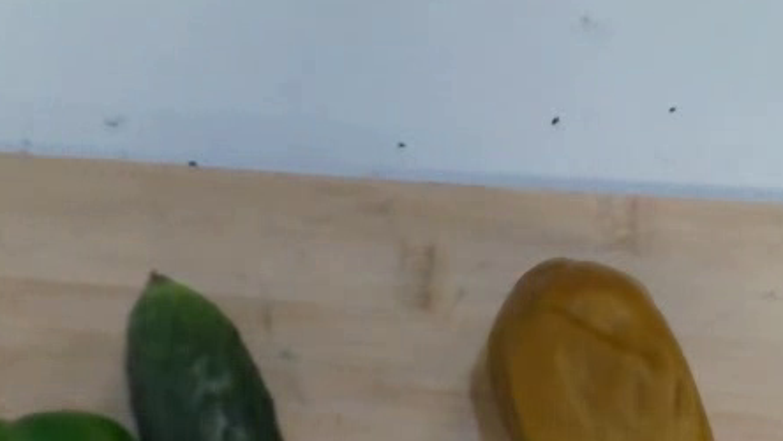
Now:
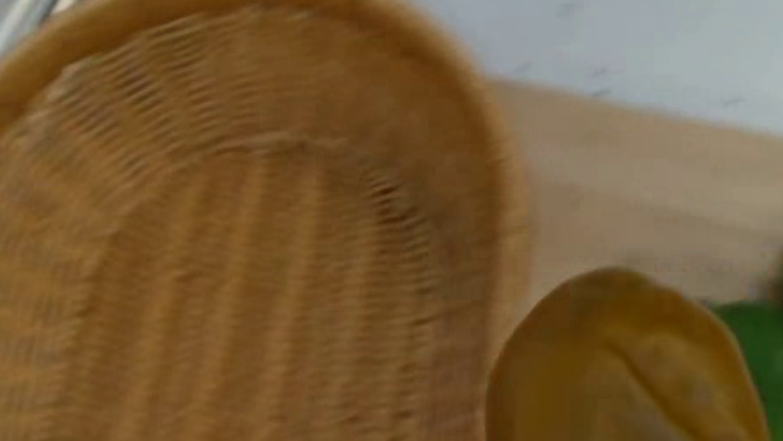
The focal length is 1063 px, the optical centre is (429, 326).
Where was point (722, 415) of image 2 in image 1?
moved
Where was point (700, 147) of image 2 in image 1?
[50, 188]
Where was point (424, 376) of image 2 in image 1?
out of view
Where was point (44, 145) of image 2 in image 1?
out of view
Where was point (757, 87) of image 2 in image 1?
[132, 98]
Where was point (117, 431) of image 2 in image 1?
out of view
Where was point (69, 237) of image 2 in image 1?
out of view
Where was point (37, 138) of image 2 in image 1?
out of view
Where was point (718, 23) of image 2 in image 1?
[79, 24]
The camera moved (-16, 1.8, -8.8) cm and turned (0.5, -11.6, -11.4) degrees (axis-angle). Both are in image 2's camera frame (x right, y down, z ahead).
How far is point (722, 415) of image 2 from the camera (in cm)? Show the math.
Same point in image 1: it moved, so can't triangulate
Depth by eye ≈ 15.4 cm
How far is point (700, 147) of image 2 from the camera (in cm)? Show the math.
Same point in image 1: (50, 188)
Lens distortion: small
Without the rotation = (50, 188) rotated by (-0.5, 11.6, 11.4) degrees = (310, 156)
Shift in x = 310 - 700 = -390 px
Pixels from centre = 310 - 429 = -119 px
Depth = (focal length · move right - pixels from centre · move ahead) / shift = (1063 · (-16) - (-119) · (-8.8)) / (-390) = (-17008 - 1047.2) / (-390) = -18055.2 / (-390) = 46.3 cm
